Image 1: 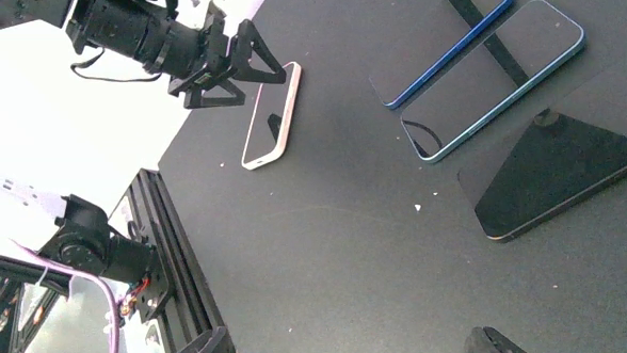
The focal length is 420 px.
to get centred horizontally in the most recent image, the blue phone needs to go left.
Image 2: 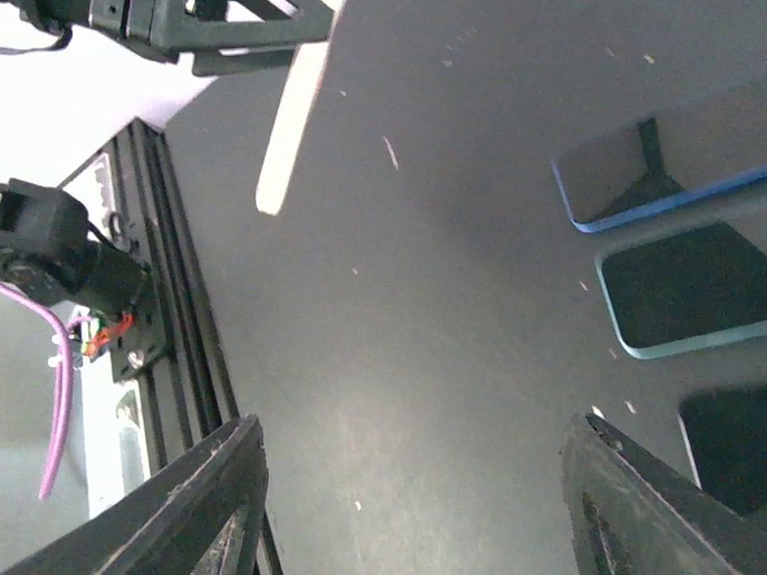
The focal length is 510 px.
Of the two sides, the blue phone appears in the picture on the right.
